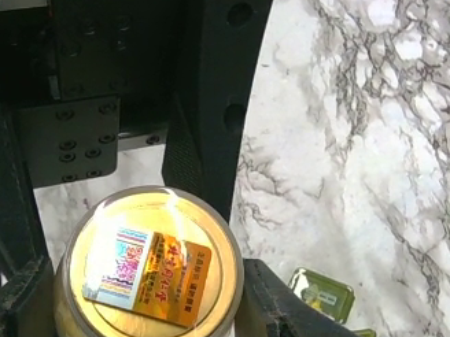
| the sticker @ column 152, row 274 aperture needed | 1.8 centimeters. |
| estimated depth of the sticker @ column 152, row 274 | 11.6 centimeters. |
